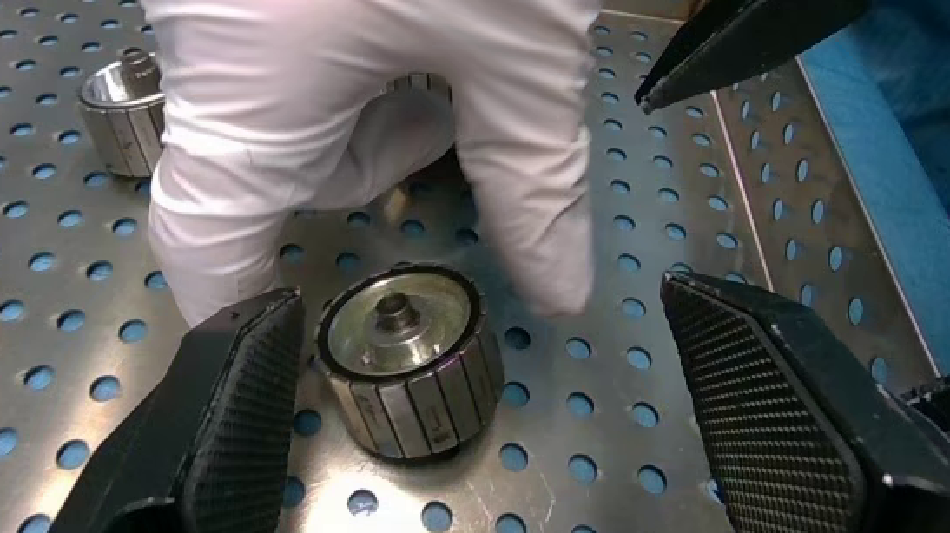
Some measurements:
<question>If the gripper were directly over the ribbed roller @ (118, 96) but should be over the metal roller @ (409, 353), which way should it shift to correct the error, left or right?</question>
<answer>right</answer>
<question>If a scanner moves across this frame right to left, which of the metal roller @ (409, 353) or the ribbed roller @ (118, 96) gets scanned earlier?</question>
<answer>the metal roller</answer>
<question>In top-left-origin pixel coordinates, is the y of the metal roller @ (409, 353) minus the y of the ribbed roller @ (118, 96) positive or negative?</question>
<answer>positive</answer>
